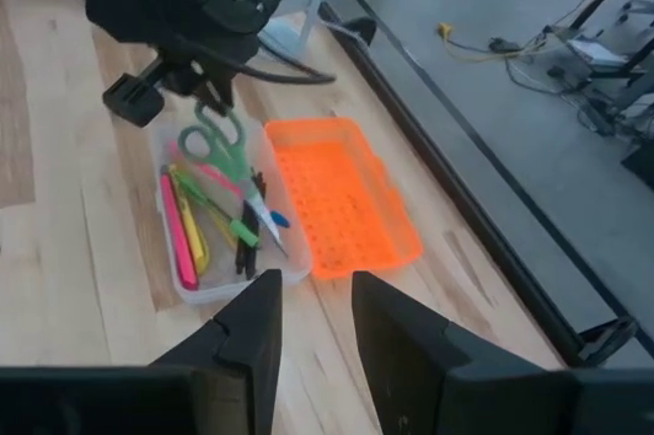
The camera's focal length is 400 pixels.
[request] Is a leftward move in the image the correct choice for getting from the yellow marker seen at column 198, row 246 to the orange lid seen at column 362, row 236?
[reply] No.
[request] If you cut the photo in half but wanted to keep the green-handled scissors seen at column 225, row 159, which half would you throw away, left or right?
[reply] Right.
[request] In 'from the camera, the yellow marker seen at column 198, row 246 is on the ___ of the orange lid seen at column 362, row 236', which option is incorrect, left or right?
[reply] Right.
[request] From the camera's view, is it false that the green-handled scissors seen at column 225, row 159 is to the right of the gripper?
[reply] Yes.
